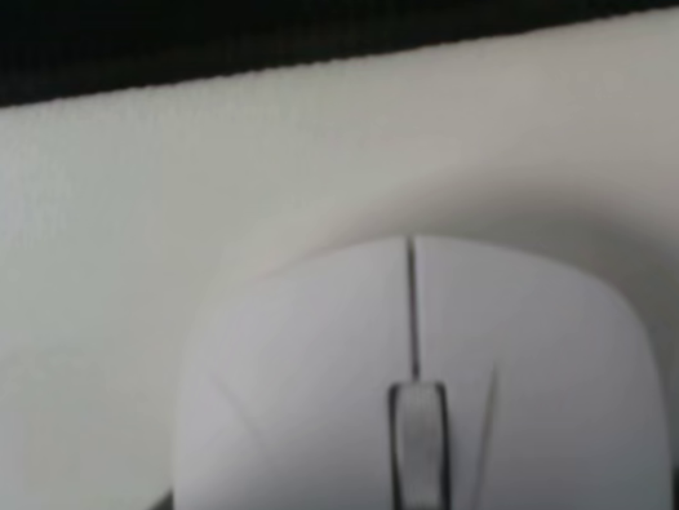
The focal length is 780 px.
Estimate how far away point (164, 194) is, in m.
0.102
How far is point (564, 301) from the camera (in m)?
0.089
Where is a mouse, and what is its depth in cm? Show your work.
Pixel: (420, 425)
Edge pixels: (176, 427), (666, 427)
Size in the image = 666 - 176 = 490 px
True size ~ 5.7 cm
Distance from the camera = focal length * true size / size in the image = 780 * 5.7 / 490 = 9.1 cm
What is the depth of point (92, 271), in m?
0.107
